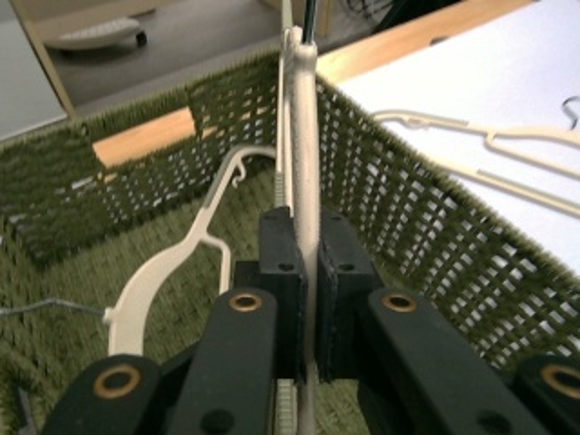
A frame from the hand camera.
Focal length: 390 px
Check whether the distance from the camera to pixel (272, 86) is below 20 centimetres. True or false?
false
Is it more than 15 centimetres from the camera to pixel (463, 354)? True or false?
false
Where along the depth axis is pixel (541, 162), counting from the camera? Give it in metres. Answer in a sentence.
In this image, the depth of pixel (541, 162) is roughly 0.422 metres.
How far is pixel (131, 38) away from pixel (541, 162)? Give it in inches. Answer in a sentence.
From pixel (131, 38) to pixel (541, 162) it is 73.6 inches.
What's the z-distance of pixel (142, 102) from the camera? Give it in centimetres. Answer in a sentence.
Along the camera's viewing axis, pixel (142, 102) is 28.4 centimetres out.
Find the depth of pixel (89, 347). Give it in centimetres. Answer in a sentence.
Pixel (89, 347) sits 28.0 centimetres from the camera.
